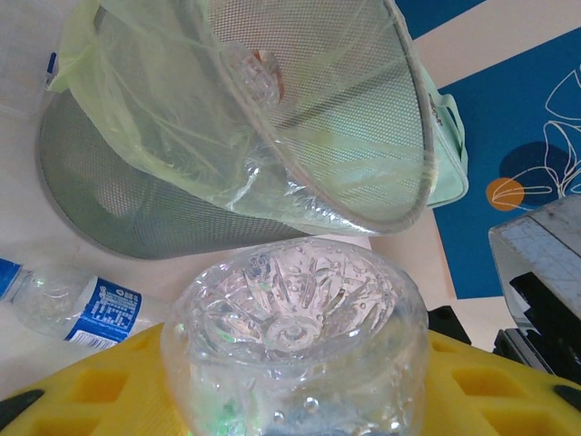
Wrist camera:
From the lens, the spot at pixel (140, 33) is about 0.141 m away.
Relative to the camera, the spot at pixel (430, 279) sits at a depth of 0.751 m.
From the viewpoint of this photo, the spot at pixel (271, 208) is 0.176 m away.
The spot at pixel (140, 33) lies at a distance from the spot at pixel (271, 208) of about 0.093 m.
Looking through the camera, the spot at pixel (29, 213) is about 0.318 m away.
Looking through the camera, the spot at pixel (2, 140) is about 0.314 m away.
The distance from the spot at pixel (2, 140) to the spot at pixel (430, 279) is 0.731 m.
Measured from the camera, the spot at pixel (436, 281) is 0.744 m away.
